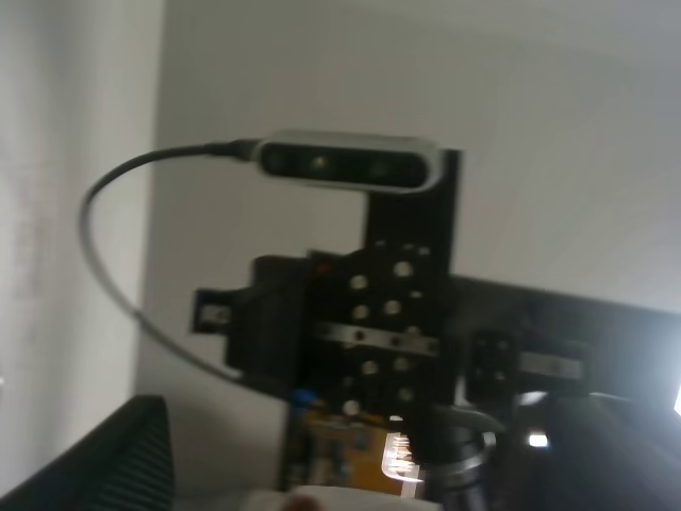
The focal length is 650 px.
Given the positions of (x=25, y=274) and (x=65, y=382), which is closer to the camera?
(x=25, y=274)

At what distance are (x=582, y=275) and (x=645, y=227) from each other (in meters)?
0.113

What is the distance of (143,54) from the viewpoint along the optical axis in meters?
0.702

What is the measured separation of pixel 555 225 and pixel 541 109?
165 mm

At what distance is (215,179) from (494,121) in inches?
15.37

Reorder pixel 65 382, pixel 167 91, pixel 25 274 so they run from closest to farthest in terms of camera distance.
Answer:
pixel 25 274
pixel 65 382
pixel 167 91

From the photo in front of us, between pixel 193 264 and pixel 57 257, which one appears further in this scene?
pixel 193 264

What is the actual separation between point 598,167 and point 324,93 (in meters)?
0.401

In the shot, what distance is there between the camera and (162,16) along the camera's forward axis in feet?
2.470

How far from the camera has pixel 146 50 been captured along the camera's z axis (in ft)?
2.334

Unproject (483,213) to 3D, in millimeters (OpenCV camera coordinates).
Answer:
(206, -56, 922)

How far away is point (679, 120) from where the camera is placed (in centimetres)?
92.0

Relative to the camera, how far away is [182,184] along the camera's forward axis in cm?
86.7

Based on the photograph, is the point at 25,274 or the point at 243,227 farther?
the point at 243,227

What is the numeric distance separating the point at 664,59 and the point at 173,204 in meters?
0.700

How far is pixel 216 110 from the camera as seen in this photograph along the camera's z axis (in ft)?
2.857

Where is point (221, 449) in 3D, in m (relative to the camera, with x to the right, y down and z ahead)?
(-0.182, 0.306, 1.010)

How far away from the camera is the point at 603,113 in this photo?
2.977 ft

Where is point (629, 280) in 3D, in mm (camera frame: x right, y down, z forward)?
(427, 41, 961)

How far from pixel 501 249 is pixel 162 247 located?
0.478 metres

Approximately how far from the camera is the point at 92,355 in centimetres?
67.6

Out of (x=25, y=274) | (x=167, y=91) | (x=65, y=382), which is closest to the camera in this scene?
(x=25, y=274)

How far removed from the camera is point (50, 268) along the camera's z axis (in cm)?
55.3
